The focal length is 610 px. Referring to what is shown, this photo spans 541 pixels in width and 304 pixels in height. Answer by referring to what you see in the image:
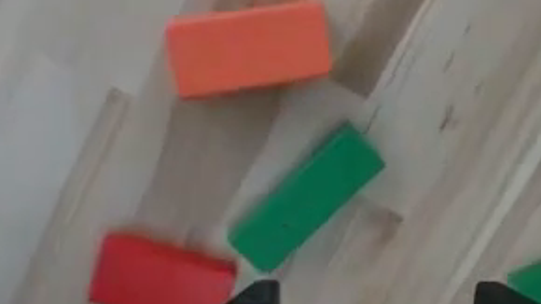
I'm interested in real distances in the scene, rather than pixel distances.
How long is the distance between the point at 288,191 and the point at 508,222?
0.114m

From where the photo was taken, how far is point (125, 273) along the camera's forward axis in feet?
0.899

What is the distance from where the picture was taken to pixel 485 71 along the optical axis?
0.898 ft

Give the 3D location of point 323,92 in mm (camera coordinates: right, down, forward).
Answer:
(24, -26, 273)

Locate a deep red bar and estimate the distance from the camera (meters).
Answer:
(163,276), 0.274 meters

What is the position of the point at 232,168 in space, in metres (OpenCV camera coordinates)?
(-0.016, 0.008, 0.278)

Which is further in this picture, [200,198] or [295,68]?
[200,198]

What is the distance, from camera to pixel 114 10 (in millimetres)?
263

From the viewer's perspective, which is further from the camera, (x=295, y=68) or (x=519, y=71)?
(x=519, y=71)

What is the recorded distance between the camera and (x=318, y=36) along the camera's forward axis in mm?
240

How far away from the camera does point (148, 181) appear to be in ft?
0.910

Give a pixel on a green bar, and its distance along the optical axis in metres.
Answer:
(306, 196), 0.267 metres

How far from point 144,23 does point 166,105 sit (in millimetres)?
35

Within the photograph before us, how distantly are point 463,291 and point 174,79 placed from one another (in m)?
0.175

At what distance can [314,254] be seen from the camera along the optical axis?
287 millimetres

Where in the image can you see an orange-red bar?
(249, 45)

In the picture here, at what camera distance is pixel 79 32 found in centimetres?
26.5

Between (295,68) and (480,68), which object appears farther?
(480,68)

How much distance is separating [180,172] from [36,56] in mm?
75

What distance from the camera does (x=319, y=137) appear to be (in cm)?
27.7
